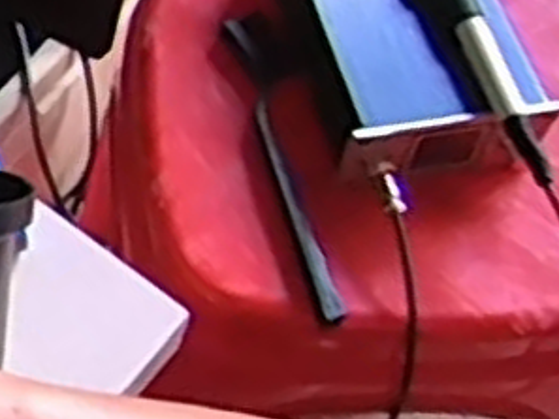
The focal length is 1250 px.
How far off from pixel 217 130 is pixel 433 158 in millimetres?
107

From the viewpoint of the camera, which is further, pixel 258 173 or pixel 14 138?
pixel 14 138

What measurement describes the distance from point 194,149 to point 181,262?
6.1 cm

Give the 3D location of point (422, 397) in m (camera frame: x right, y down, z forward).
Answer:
(0.067, 0.090, 0.634)

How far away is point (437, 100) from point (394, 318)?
10.3cm

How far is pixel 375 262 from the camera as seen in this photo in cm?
60.2

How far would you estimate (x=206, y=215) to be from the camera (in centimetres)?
60.6

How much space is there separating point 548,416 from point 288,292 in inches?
6.60

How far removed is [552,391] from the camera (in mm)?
653

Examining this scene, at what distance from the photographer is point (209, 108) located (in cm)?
63.5

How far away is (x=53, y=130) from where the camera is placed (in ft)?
2.861

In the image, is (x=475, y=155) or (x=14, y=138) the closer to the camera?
(x=475, y=155)

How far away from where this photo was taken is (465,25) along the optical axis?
618mm

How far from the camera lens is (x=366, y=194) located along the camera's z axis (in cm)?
61.1

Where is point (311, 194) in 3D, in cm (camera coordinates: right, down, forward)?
(1.4, -0.8, 61.1)

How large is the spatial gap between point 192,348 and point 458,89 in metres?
0.176

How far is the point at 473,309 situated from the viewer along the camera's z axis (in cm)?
60.1

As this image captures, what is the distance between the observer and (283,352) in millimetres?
606

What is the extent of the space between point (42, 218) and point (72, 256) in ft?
0.069

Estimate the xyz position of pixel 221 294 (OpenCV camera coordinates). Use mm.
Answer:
(-28, 39, 592)
